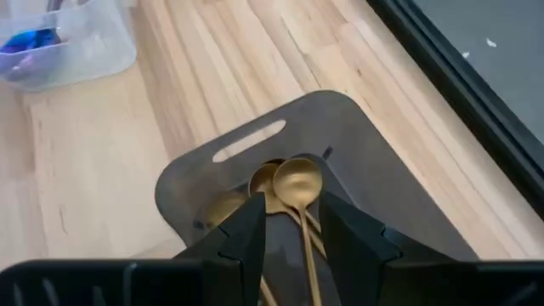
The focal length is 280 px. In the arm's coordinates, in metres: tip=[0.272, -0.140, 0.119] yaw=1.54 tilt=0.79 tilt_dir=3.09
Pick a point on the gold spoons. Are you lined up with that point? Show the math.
Gold spoons: pixel (297, 180)
Going straight down, the gripper lands at: (279, 242)
Gap right in the image ≈ 0.014 m
Gap up in the image ≈ 0.047 m
Image right, in the arm's axes = (cos(yaw), sin(yaw)) = (cos(1.54), sin(1.54)) = (0.031, 1.000)
Image up, in the arm's axes = (-sin(yaw), cos(yaw)) = (-1.000, 0.031)
Move = gap right · image right + gap up · image up = 0.014 · (0.031, 1.000) + 0.047 · (-1.000, 0.031) = (-0.047, 0.015) m
Goal = tip + move = (0.272, -0.140) + (-0.047, 0.015) = (0.225, -0.125) m
Distance to move = √((-0.047)² + 0.015²) = 0.049 m
Lined up (within 0.02 m)? 0.049 ≥ 0.02, so no
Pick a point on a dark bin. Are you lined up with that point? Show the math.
Dark bin: pixel (399, 195)
Going straight down, the gripper lands at: (279, 242)
Gap right in the image ≈ 0.111 m
Gap up in the image ≈ 0.042 m
Image right, in the arm's axes = (cos(yaw), sin(yaw)) = (cos(1.54), sin(1.54)) = (0.031, 1.000)
Image up, in the arm's axes = (-sin(yaw), cos(yaw)) = (-1.000, 0.031)
Move = gap right · image right + gap up · image up = 0.111 · (0.031, 1.000) + 0.042 · (-1.000, 0.031) = (-0.039, 0.112) m
Goal = tip + move = (0.272, -0.140) + (-0.039, 0.112) = (0.233, -0.028) m
Distance to move = √((-0.039)² + 0.112²) = 0.119 m
Lined up (within 0.02 m)? 0.119 ≥ 0.02, so no
